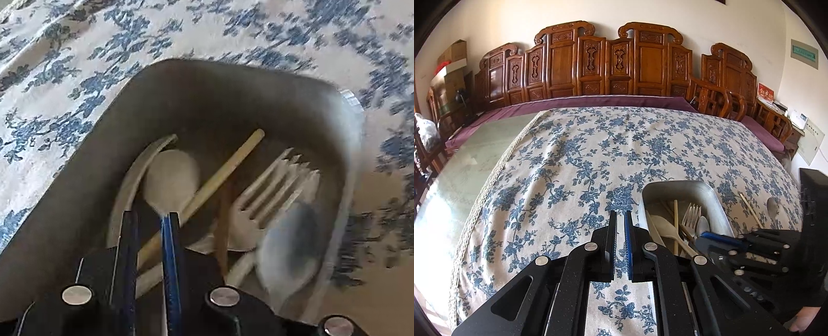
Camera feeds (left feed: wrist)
What's the distance to the steel tray located at x=344, y=149 from the camera position in mm?
=> Approximately 176 millimeters.
Could you check if pixel x=184, y=103 is closer to the camera than 100 millimeters? Write 1 for yes and 0 for no.
=> 0
Depth-wise, which is further back, pixel x=69, y=165 or the metal spoon located at x=171, y=184?
=> The metal spoon located at x=171, y=184 is deeper.
Depth check: which is nearer the camera, pixel x=143, y=103 or pixel x=335, y=270?
=> Closer: pixel x=335, y=270
I'd like the distance from the camera to pixel x=90, y=220. Answer in mm.
=> Approximately 186 millimeters.
